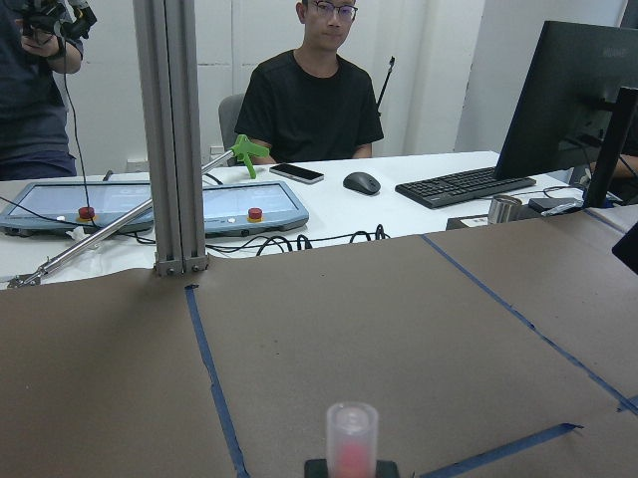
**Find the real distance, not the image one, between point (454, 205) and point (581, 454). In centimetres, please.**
~83.2cm.

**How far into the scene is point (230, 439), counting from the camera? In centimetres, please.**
~40.9cm.

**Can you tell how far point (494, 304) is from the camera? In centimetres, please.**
~62.9cm.

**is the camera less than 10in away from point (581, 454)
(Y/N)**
N.

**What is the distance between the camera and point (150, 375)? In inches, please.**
~18.4in.

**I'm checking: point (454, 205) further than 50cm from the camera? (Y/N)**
Y.

